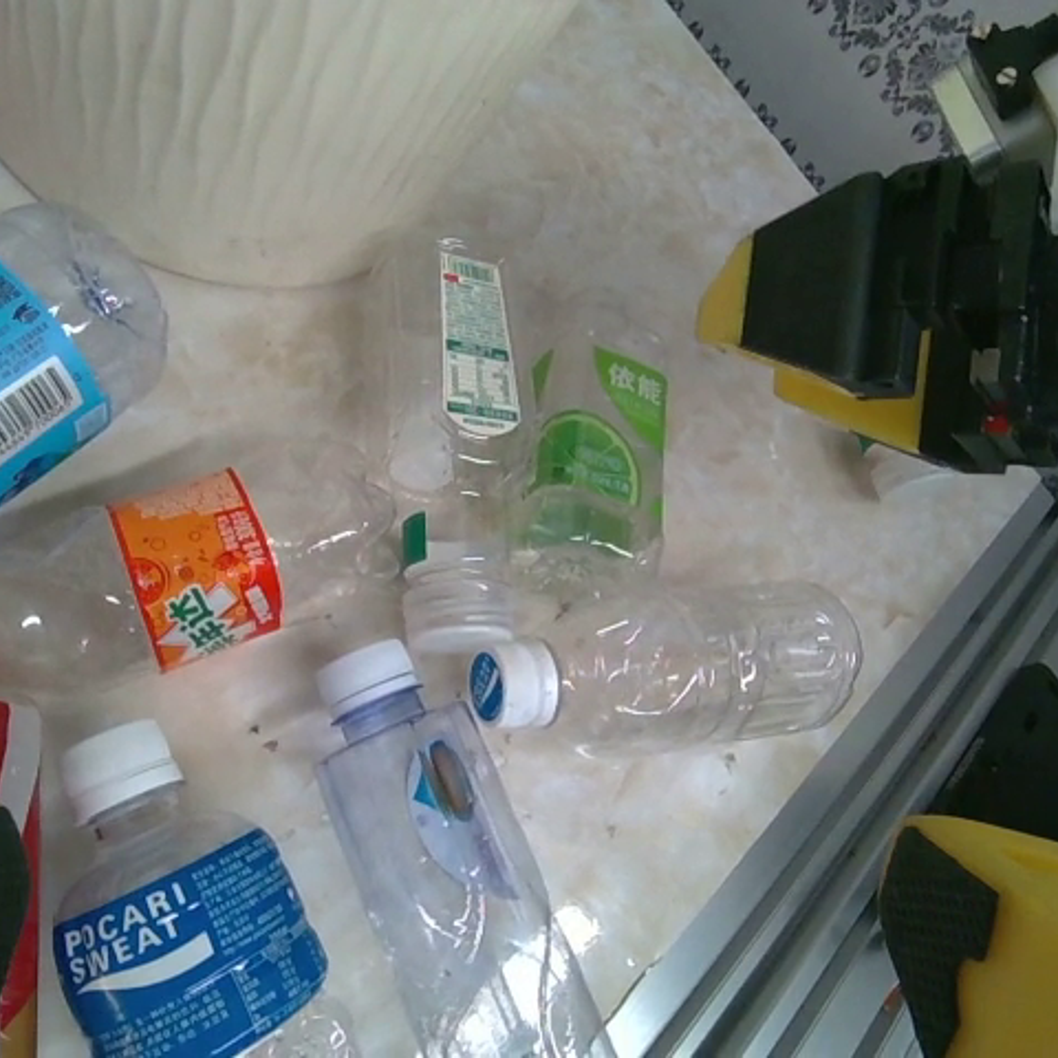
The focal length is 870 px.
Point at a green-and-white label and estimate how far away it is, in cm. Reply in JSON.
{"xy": [477, 353], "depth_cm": 32.8}
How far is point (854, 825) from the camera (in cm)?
39.7
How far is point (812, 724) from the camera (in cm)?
36.0
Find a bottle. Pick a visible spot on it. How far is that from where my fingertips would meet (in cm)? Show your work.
Where the fingertips would meet: pixel (453, 852), depth ≈ 9.4 cm
Bottle: pixel (188, 953), depth ≈ 21.0 cm
Forward = object depth - fingertip depth = 21.0 - 9.4 = 11.6 cm
Right of the fingertips ≈ -6.3 cm
Down from the fingertips ≈ 6.7 cm
Distance = √(forward² + right² + down²) = √(11.6² + (-6.3)² + 6.7²) = 14.8 cm
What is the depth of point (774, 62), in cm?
64.6
